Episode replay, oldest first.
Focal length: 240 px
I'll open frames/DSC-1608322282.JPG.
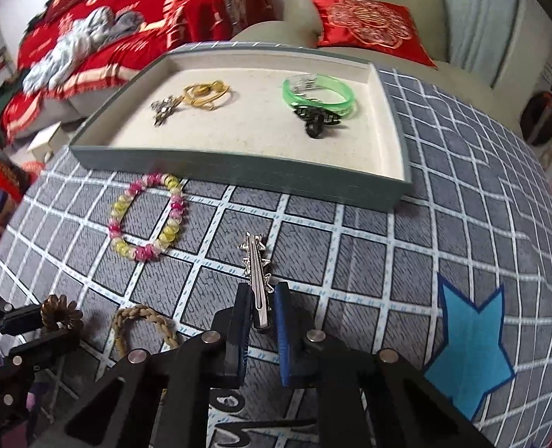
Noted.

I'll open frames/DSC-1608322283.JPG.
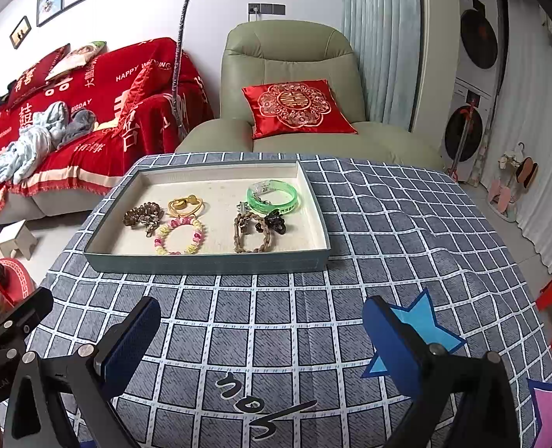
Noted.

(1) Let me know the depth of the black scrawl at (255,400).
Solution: About 152 millimetres
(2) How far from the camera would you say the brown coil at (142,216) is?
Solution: About 304 millimetres
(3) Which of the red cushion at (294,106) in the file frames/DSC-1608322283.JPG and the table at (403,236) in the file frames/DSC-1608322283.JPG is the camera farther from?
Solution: The red cushion
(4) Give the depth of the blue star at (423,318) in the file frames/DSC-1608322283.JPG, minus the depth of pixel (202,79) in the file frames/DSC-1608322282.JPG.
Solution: -48 millimetres
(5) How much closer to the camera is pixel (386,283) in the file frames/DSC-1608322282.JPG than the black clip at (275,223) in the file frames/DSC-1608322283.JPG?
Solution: 162 millimetres
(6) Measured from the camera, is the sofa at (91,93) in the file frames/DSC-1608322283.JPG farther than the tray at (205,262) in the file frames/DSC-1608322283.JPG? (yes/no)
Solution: Yes
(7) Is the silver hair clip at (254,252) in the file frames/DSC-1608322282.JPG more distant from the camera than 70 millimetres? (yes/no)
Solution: Yes
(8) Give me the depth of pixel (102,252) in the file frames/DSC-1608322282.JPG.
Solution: About 141 millimetres
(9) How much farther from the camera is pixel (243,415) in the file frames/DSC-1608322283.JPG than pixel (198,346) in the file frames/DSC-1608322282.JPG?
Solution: 72 millimetres
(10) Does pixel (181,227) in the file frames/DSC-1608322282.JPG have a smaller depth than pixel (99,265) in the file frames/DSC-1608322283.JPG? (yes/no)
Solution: Yes
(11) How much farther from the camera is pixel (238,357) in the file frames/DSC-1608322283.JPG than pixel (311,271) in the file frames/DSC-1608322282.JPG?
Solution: 43 millimetres
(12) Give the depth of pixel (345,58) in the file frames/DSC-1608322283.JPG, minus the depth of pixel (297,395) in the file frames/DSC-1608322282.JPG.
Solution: 968 millimetres
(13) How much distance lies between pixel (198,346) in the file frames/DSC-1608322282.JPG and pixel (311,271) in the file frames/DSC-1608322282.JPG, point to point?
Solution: About 85 millimetres
